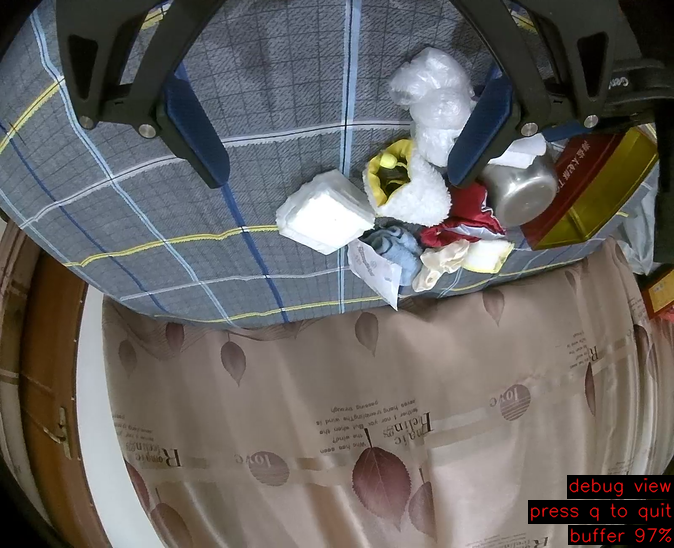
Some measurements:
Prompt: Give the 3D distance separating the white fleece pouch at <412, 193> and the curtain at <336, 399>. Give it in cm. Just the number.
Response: 35.7

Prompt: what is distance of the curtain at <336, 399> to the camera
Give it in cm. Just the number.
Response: 39.0

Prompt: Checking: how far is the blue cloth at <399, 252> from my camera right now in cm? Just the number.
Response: 28.5

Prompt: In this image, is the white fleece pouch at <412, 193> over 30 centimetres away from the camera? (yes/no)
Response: No

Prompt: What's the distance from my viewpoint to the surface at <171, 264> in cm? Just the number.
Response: 29.1

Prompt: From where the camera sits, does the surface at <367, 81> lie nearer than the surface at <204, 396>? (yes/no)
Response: Yes

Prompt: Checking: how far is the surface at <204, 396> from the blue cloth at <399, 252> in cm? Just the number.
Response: 46.4

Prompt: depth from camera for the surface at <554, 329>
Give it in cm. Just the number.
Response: 42.1

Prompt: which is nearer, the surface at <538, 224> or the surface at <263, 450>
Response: surface at <538, 224>

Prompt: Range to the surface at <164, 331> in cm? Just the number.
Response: 49.3

